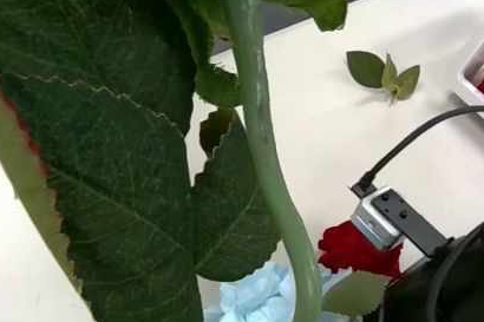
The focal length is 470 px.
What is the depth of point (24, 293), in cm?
40.1
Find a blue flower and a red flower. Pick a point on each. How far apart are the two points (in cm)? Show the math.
Blue flower: at (250, 320), depth ≈ 34.1 cm
Red flower: at (342, 245), depth ≈ 43.4 cm
Offset in the image plane ≈ 9.5 cm
Depth offset = 43.4 - 34.1 = 9.3 cm
Straight-line distance = sqrt(offset in the image plane^2 + depth offset^2) = sqrt(9.5^2 + 9.3^2) = 13.3 cm
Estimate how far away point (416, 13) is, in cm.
76.4
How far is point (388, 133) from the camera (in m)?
0.600
